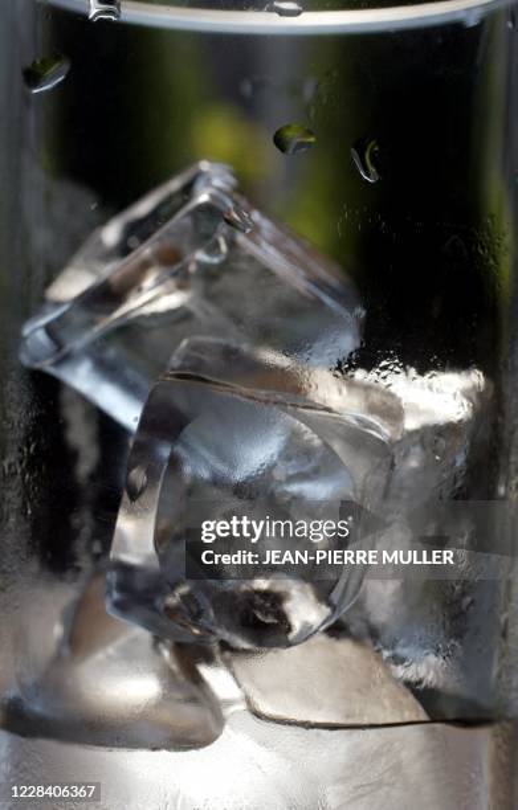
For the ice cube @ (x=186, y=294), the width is 0.030 m.
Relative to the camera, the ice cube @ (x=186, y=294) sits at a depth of 0.247 m.
